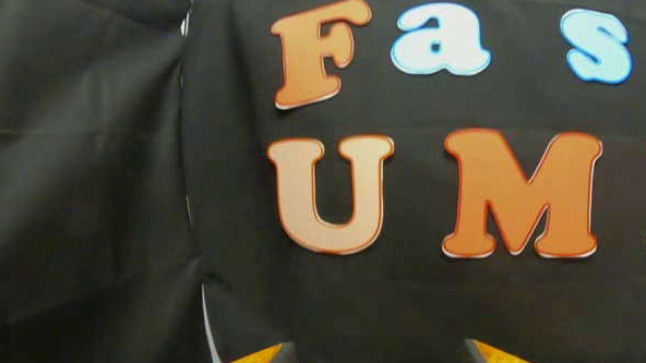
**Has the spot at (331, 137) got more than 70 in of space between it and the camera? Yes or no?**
no

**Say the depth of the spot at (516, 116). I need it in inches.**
roughly 26.8 in

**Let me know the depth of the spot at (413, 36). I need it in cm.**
roughly 78.1 cm

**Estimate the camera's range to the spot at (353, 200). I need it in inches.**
roughly 32.9 in

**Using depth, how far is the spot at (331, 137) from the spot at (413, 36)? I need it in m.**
roughly 0.358 m

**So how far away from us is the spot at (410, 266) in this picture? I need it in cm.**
roughly 77.5 cm

